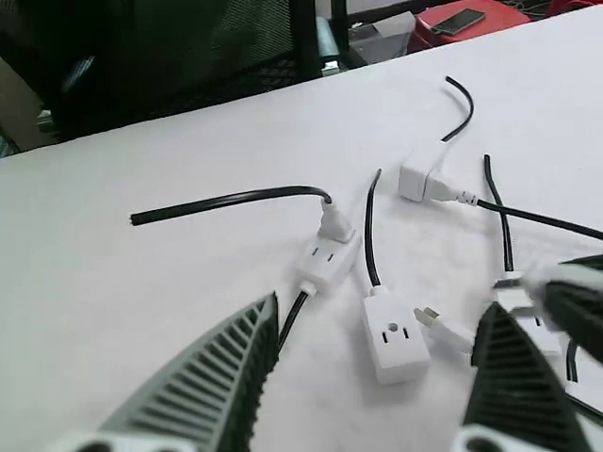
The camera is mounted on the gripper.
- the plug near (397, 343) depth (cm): 25
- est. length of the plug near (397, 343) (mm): 61
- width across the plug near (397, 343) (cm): 3
